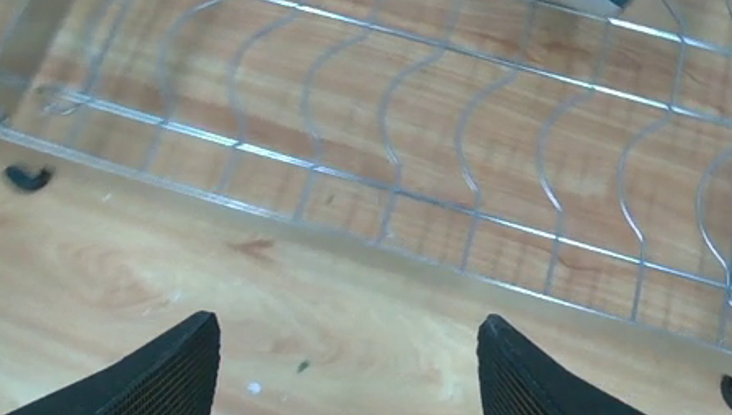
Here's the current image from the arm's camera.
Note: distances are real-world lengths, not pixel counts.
1. What is the distance between pixel (17, 327) and pixel (286, 396), measured point to point?
0.14 meters.
2. Where along the depth axis is pixel (17, 327), counting from the camera?
0.34 meters.
3. Which is closer to where the photo was taken from, pixel (651, 80) or pixel (286, 396)?
Pixel (286, 396).
4. Please compute the straight-line distance between pixel (373, 69) and pixel (402, 332).
0.15 meters.
5. What distance separates pixel (510, 223) from the camera?
0.36 meters.
6. Pixel (402, 332) is how far from the camera?
0.34 meters.
7. Tell me if pixel (373, 69) is nearer to the camera than 0.7 meters. Reply YES or NO.
YES.
8. Check: pixel (453, 343) nearer than 0.6 meters to camera? Reply YES or NO.
YES.
